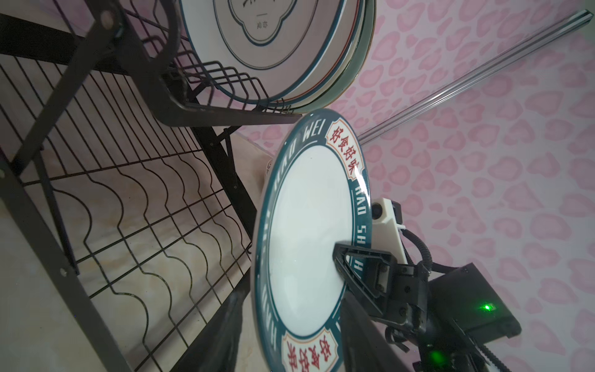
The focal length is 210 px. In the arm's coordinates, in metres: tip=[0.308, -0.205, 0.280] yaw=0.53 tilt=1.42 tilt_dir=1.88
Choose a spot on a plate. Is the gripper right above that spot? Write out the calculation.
Plate: at (315, 212)
Where the gripper would land: (259, 312)
Offset right in the image ≈ 0.041 m
Offset up in the image ≈ 0.082 m
Image right, in the arm's axes = (cos(yaw), sin(yaw)) = (cos(0.53), sin(0.53)) = (0.863, 0.506)
Image up, in the arm's axes = (-sin(yaw), cos(yaw)) = (-0.506, 0.863)
Move = offset right * image right + offset up * image up = 0.041 * (0.863, 0.506) + 0.082 * (-0.506, 0.863) = (-0.006, 0.092) m
New position = tip + move = (0.308, -0.205) + (-0.006, 0.092) = (0.302, -0.113) m
Distance to move = sqrt((-0.006)^2 + 0.092^2) = 0.092 m
Lined up (within 0.02 m)? 0.092 >= 0.02, so no
